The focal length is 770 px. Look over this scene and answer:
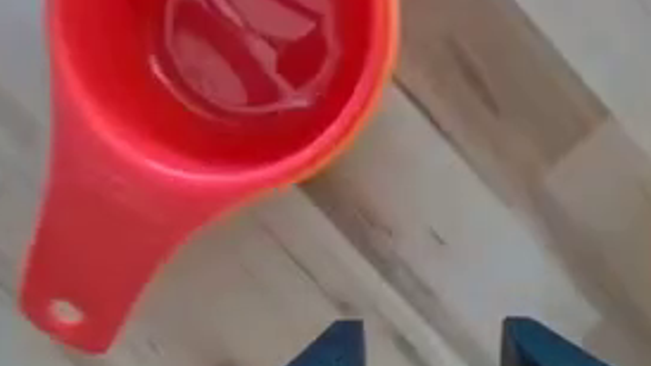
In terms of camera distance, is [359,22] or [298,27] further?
[298,27]

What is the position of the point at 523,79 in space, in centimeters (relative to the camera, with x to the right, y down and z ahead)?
(6.1, -3.2, 23.5)

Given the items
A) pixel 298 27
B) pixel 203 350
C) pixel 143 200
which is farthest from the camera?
pixel 203 350

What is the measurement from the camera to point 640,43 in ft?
0.756

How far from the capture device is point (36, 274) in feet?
0.684

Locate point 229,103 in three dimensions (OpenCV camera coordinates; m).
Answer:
(-0.028, -0.024, 0.235)

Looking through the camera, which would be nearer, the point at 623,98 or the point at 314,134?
the point at 314,134

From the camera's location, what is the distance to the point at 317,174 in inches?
9.68

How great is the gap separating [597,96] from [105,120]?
0.473 ft

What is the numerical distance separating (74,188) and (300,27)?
0.079 metres

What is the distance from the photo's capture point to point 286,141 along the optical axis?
219 mm

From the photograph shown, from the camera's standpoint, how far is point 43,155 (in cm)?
25.3

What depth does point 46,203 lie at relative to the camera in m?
0.200

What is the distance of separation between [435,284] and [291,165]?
0.081 m

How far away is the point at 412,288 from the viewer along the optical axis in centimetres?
24.9

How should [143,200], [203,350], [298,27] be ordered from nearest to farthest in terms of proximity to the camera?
[143,200]
[298,27]
[203,350]

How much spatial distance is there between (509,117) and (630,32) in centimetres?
4.4

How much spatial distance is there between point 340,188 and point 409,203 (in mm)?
22

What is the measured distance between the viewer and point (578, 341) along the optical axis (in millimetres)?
247

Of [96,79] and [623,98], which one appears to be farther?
[623,98]

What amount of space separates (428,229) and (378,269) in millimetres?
21

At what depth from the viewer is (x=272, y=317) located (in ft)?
0.836

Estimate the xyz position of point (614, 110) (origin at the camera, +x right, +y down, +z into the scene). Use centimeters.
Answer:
(8.9, -2.2, 23.4)
